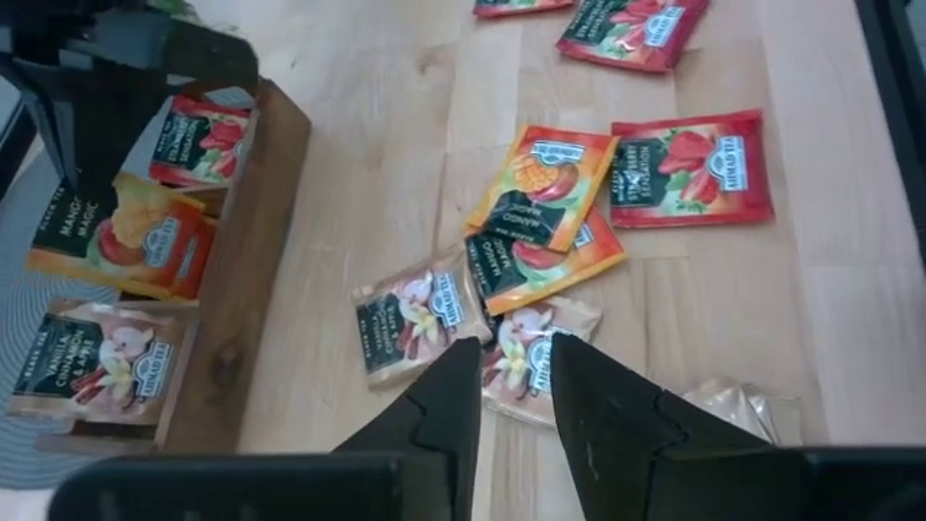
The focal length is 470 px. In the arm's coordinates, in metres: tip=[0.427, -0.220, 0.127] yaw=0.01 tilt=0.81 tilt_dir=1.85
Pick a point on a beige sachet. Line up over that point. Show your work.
Beige sachet: pixel (413, 314)
Where the gripper would land: (561, 413)
Error right in the picture: about -0.078 m
Error up in the picture: about 0.056 m
Picture right, in the arm's axes = (cos(yaw), sin(yaw)) = (cos(0.01), sin(0.01)) = (1.000, 0.010)
Picture up, in the arm's axes = (-sin(yaw), cos(yaw)) = (-0.010, 1.000)
Move = error right * picture right + error up * picture up = -0.078 * (1.000, 0.010) + 0.056 * (-0.010, 1.000) = (-0.079, 0.055) m
Goal = tip + move = (0.427, -0.220) + (-0.079, 0.055) = (0.348, -0.165) m
Length of the move = sqrt((-0.079)^2 + 0.055^2) = 0.096 m
Lined up to begin with (within 0.02 m)? 0.096 >= 0.02, so no
